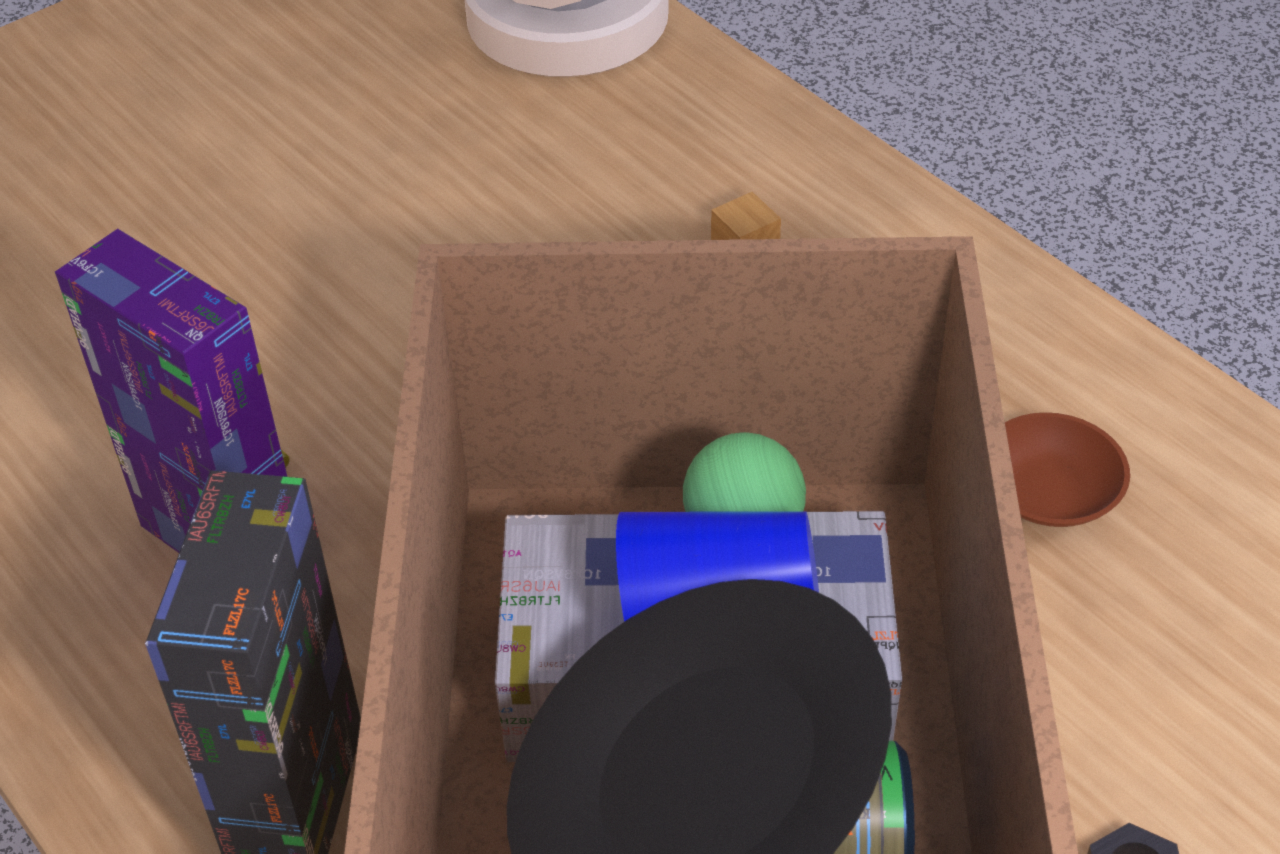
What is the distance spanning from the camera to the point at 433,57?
1.277 m

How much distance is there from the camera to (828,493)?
3.295 feet

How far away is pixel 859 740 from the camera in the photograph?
709mm

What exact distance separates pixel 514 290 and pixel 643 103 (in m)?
0.369

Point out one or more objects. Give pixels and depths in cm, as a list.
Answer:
- ball (744, 477): 85.0 cm
- box (258, 667): 73.7 cm

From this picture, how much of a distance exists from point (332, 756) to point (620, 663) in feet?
0.512

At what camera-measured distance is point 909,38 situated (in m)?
2.331

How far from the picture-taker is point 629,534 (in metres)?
0.814

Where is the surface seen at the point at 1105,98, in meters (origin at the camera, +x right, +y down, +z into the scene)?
(0.550, -0.388, 2.243)

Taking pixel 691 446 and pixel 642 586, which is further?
pixel 691 446

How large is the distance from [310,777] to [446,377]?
20.6 cm

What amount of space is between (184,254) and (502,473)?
0.923 feet

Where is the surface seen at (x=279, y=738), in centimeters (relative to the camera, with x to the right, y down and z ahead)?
(-14.7, 12.7, 77.4)

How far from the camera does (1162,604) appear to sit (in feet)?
3.129

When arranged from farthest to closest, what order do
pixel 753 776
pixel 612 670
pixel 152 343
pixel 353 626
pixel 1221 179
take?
pixel 1221 179 > pixel 353 626 > pixel 152 343 > pixel 612 670 > pixel 753 776

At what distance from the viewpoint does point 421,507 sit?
2.705ft

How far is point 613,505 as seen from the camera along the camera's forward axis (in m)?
1.002

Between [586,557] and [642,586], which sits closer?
[642,586]
